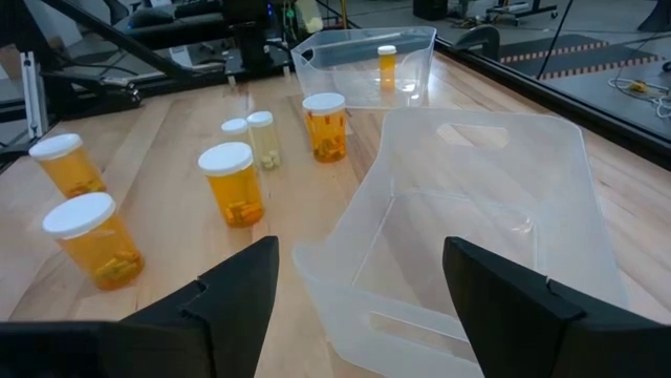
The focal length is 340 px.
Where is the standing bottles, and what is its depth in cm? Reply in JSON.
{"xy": [233, 183], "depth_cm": 28.0}
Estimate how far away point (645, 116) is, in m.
2.088
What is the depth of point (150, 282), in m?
0.263
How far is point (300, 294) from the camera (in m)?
0.241
